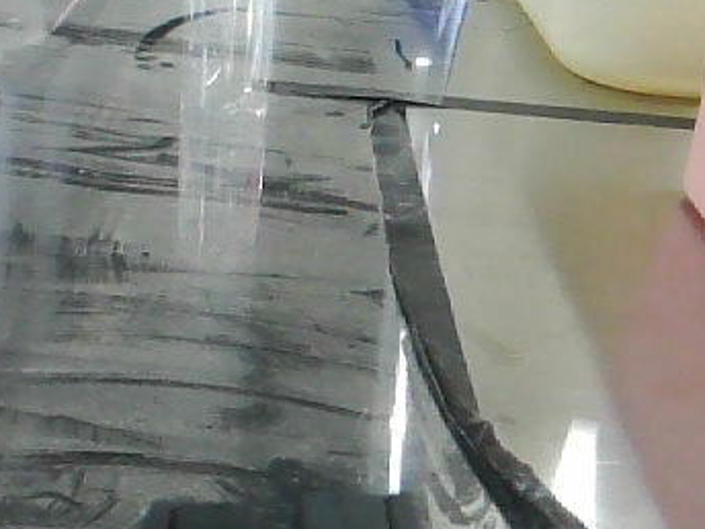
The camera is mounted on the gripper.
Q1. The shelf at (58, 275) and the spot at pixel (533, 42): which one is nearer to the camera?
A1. The shelf at (58, 275) is nearer the lens.

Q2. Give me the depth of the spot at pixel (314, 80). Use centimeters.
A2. Around 47.2 cm.

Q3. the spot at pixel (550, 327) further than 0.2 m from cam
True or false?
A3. true

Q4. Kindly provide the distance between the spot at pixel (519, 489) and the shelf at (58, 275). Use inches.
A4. That's roughly 5.6 in.

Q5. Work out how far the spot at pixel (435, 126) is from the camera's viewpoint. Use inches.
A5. Estimated at 17.1 in.

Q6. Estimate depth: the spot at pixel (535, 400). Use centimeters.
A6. That's 25.8 cm.

